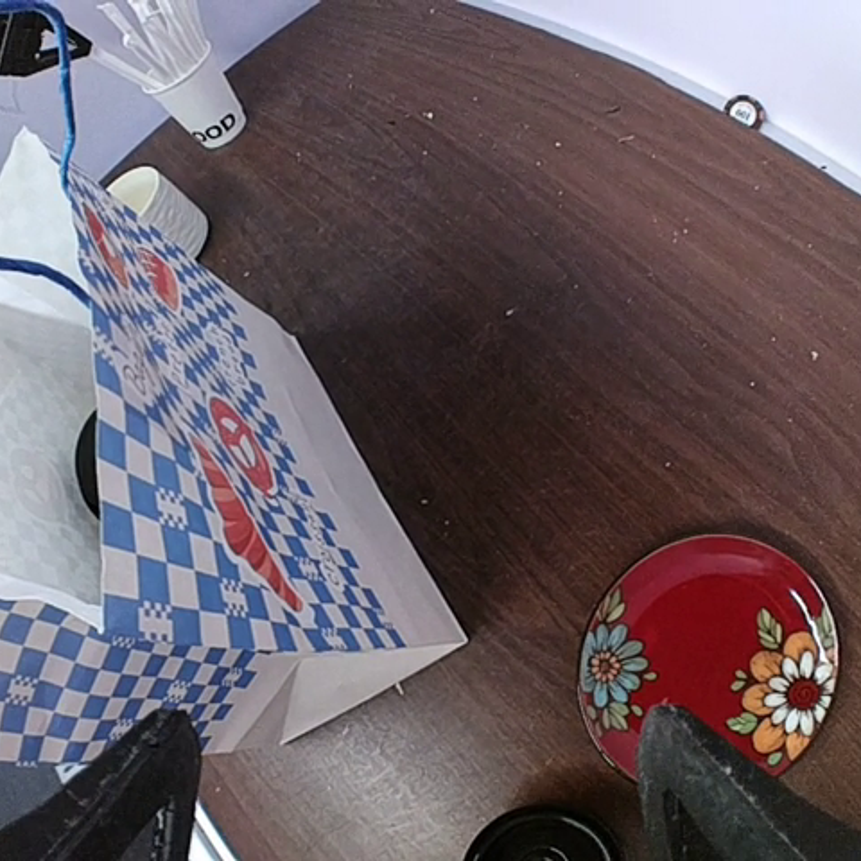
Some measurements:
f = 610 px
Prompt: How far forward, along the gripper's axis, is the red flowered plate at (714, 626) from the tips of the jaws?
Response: roughly 18 cm

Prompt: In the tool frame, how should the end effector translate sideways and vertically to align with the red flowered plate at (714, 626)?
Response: 18 cm to the right / 15 cm down

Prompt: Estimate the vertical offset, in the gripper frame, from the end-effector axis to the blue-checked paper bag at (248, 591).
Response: 4 cm down

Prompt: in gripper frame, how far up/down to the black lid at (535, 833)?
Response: 23 cm down

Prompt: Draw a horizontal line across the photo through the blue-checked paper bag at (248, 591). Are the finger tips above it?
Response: no

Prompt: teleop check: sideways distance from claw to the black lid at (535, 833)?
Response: 7 cm to the right

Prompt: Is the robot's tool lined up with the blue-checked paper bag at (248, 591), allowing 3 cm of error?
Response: no

